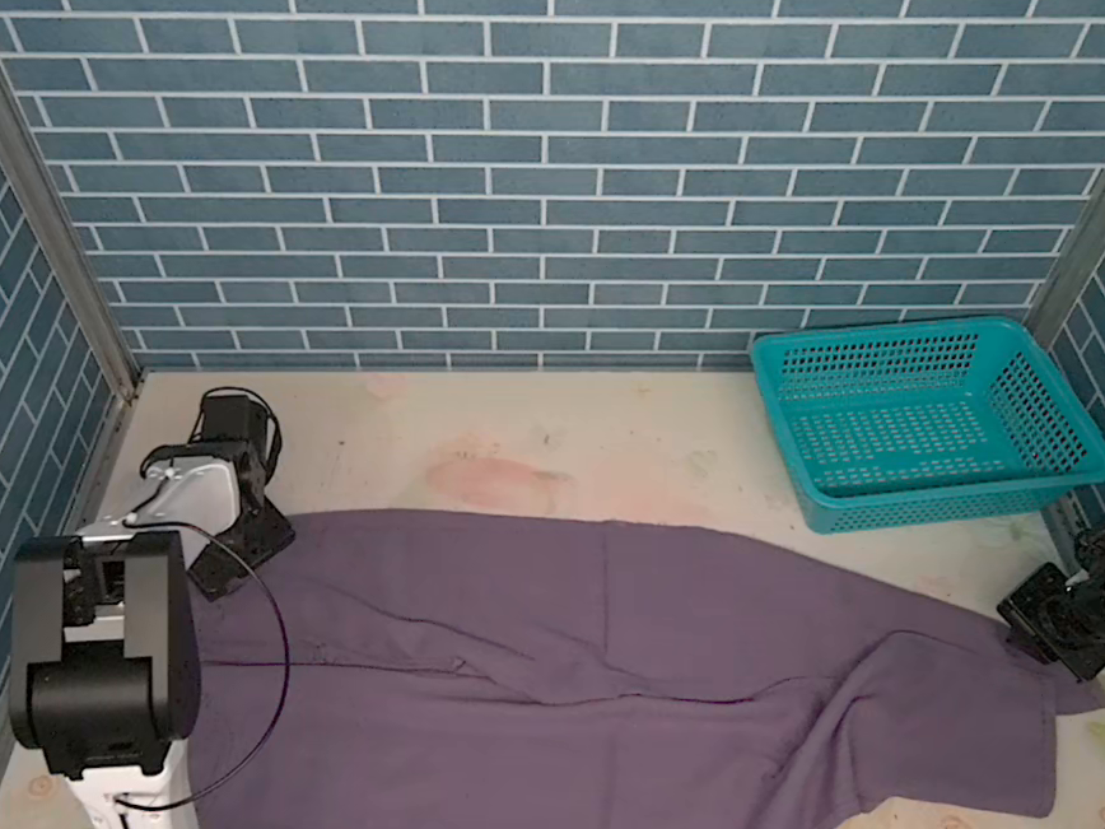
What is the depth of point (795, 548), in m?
1.062
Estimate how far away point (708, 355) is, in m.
1.266
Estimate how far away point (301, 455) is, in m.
1.139
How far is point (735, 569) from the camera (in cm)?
104.7
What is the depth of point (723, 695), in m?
0.932
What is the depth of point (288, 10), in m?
0.903
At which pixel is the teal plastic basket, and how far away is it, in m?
(871, 424), 1.188 m
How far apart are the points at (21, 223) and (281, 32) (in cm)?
38.1
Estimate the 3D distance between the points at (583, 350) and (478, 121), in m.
0.359
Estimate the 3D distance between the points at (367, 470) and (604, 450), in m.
0.289
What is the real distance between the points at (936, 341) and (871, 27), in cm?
40.6
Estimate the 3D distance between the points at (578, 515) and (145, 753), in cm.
62.1
